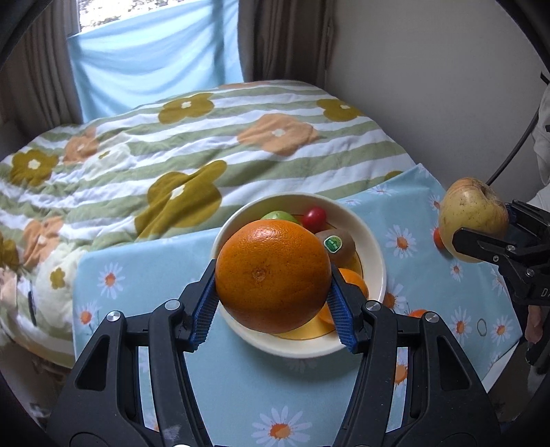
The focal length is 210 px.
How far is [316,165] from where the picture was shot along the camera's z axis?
63.8 centimetres

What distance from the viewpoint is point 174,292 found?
0.723 ft

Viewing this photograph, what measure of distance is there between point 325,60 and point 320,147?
34.13 inches

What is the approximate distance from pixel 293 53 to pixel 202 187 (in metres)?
1.110

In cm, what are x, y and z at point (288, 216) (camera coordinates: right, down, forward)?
(1.6, 0.7, 23.6)

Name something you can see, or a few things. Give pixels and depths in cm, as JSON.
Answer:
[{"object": "kiwi", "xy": [338, 244], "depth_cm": 22.4}, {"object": "cream bowl", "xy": [376, 264], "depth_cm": 22.5}, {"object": "red tomato", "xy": [314, 217], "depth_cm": 26.1}]

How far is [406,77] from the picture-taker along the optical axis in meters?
0.670

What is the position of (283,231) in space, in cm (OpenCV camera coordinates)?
(0.4, 0.9, 9.3)

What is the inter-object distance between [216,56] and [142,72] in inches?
18.80

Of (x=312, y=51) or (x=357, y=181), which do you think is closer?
(x=357, y=181)

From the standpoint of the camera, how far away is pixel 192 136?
699 millimetres

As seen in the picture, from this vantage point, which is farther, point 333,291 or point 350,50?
point 350,50

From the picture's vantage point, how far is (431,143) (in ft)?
2.263

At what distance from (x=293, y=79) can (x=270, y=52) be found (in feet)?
0.816

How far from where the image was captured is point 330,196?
1.846 ft

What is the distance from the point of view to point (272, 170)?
0.606m

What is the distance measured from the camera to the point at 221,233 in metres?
0.234

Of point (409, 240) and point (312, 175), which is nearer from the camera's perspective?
point (409, 240)
